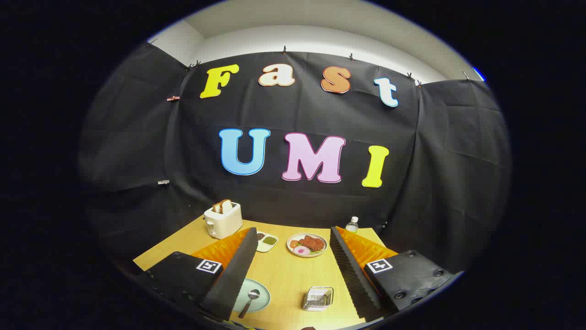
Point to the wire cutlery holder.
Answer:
[317,298]

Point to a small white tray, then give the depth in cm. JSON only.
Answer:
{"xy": [266, 241], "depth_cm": 68.1}

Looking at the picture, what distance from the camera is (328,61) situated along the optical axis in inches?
28.94

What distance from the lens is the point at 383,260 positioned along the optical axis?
6.4cm

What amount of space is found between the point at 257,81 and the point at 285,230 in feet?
3.544

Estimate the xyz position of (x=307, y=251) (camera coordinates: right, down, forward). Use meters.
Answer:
(0.053, 0.431, 0.610)

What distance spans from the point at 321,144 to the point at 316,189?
0.304m

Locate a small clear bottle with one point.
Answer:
(352, 224)

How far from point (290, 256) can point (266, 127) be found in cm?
79.1

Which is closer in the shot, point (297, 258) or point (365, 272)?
point (365, 272)

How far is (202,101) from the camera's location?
0.787 meters

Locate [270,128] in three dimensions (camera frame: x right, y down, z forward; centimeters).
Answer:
(-15.0, -28.6, 82.9)

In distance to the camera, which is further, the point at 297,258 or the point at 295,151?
the point at 295,151

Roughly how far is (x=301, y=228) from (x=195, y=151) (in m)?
0.926

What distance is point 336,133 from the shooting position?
2.725 ft

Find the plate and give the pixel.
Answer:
[263,300]

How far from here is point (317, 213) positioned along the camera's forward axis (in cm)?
92.8

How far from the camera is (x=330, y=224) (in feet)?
3.098

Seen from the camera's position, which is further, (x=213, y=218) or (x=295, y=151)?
(x=295, y=151)

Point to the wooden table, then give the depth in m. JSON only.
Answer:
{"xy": [284, 275], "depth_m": 0.453}

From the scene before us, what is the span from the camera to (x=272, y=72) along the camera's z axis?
753 millimetres

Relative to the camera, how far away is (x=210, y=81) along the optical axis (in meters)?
0.755

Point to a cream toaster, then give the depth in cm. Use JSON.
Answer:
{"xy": [222, 220], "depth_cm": 63.6}
